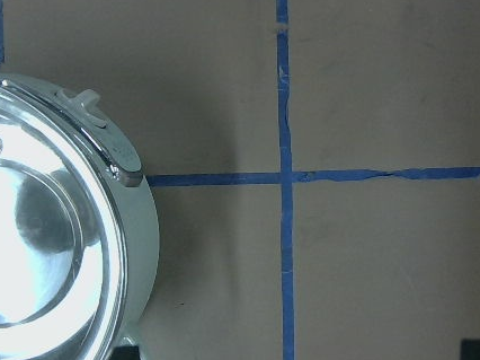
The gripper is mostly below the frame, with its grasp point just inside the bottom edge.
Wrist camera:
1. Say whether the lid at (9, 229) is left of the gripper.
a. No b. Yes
b.
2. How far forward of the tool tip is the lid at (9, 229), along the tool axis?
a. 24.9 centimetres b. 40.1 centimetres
a.
